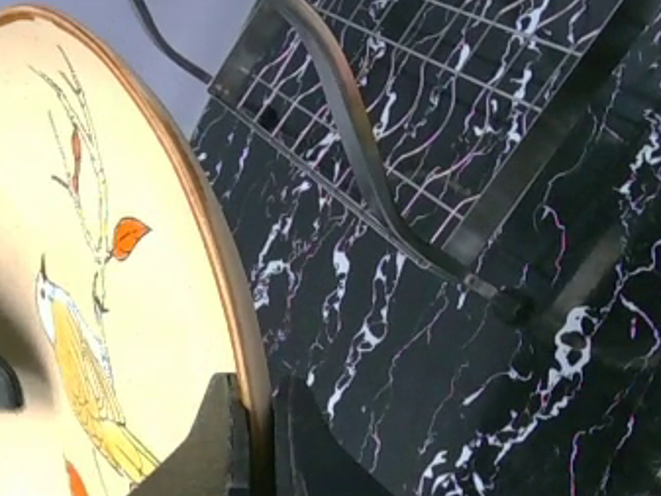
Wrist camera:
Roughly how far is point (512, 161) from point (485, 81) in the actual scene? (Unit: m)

0.159 metres.

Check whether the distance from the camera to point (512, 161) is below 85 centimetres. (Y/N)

Y.

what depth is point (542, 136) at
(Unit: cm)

46.4 centimetres.

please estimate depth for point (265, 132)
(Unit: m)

0.764 metres.

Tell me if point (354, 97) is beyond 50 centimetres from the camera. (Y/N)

N.

